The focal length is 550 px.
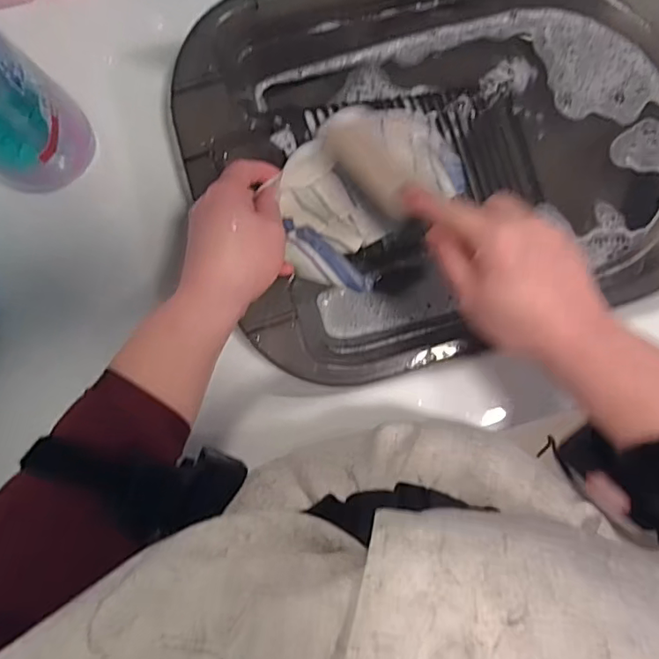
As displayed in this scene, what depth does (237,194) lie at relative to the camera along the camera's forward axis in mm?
371

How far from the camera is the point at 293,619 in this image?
152 millimetres

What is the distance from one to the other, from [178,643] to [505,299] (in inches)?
9.86

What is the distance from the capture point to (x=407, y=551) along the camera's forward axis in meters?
0.17

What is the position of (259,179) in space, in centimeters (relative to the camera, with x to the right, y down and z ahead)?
(-5.4, -11.7, 42.4)

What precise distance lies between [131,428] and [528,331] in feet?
0.76

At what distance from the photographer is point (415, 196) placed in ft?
1.26

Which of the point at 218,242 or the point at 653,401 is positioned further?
the point at 218,242

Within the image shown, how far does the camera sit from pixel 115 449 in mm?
305

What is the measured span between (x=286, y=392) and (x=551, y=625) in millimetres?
321

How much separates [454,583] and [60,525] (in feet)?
0.72

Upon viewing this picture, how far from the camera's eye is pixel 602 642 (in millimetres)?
152

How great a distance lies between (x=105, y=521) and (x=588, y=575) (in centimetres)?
23.3

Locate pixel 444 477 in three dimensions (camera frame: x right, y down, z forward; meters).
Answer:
(0.063, 0.080, 0.299)

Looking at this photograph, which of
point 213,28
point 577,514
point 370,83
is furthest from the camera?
point 370,83

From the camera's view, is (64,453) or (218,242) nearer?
(64,453)

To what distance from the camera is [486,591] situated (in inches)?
6.34

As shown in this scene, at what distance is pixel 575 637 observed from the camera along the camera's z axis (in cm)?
15.3

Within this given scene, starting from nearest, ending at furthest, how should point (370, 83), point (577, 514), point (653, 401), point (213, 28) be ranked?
point (653, 401) < point (577, 514) < point (213, 28) < point (370, 83)

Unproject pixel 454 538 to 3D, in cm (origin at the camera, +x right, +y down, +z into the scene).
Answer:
(4.0, 6.7, 17.6)

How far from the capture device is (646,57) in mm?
502

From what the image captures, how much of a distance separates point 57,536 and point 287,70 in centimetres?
42.2

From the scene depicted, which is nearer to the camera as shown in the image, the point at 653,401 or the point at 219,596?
the point at 219,596
